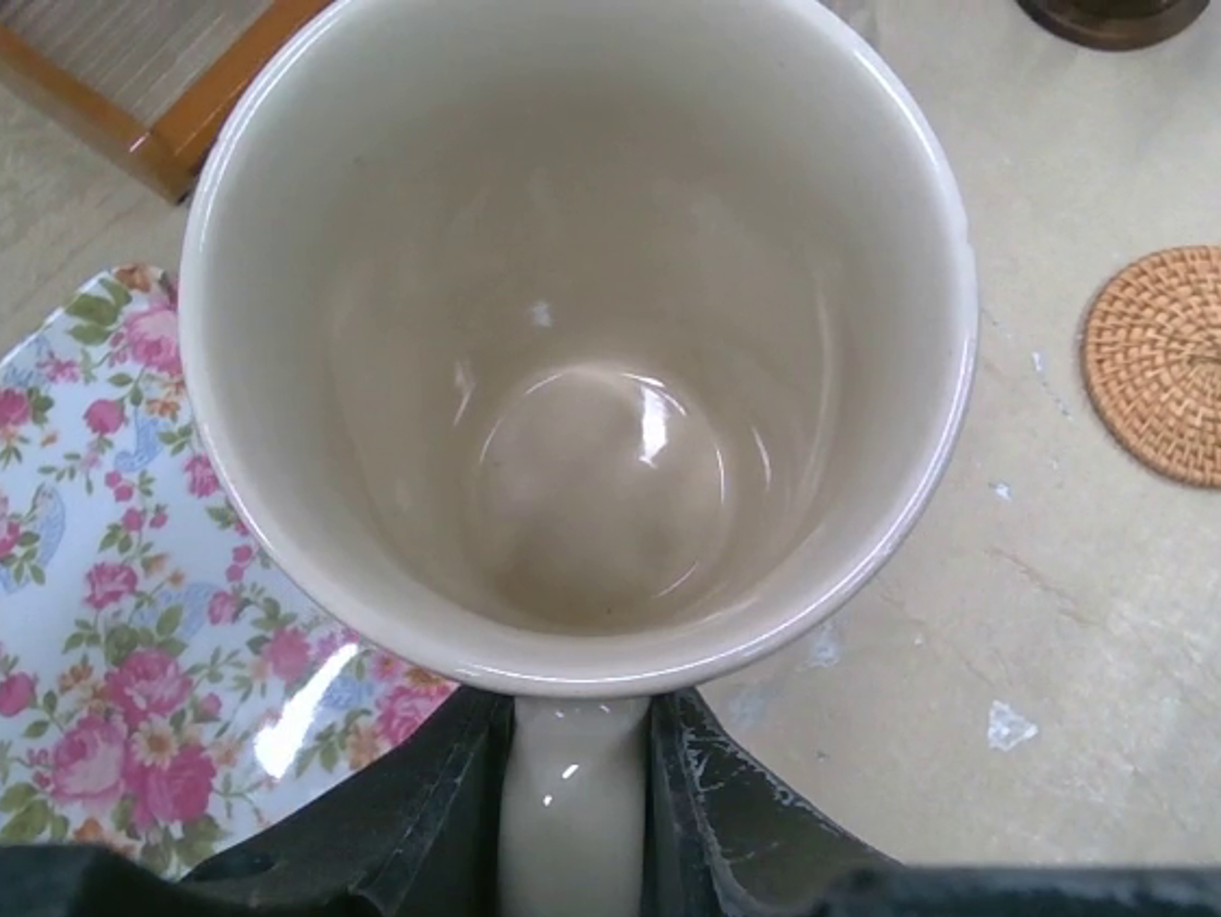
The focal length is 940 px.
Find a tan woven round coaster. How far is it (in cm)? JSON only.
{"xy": [1217, 348], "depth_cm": 34.7}
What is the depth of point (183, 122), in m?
0.363
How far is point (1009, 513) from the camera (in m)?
0.340
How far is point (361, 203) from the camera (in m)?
0.127
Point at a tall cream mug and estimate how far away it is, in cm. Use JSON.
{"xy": [583, 283], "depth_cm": 15.7}
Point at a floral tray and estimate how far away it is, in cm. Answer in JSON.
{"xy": [27, 661], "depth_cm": 33.2}
